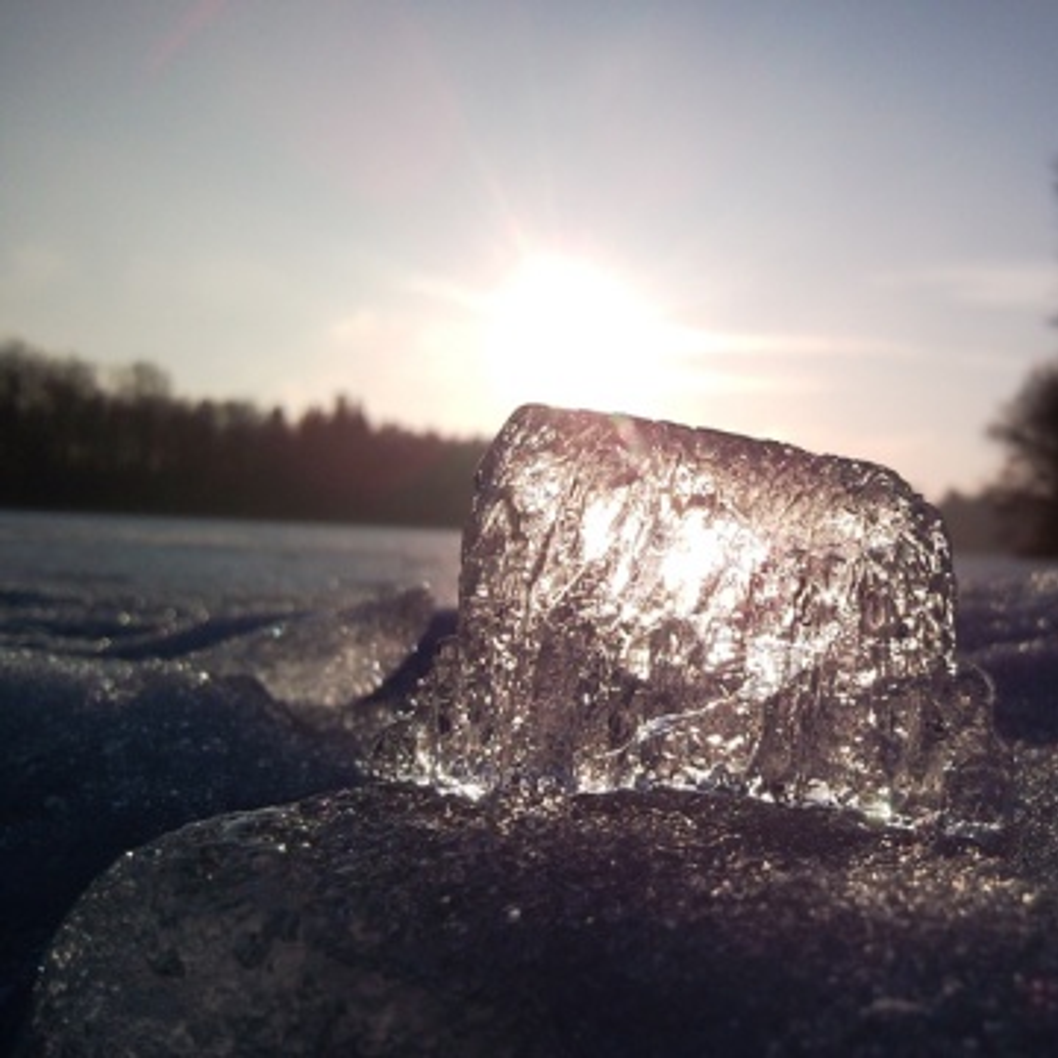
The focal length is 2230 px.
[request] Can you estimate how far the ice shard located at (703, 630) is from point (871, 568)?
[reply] The vector from point (871, 568) to the ice shard located at (703, 630) has a length of 3.4 cm.
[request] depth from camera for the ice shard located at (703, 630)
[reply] In camera coordinates, the ice shard located at (703, 630) has a depth of 42.2 cm.
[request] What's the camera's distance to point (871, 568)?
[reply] The camera is separated from point (871, 568) by 41.6 cm.
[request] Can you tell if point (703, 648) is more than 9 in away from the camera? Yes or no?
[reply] yes
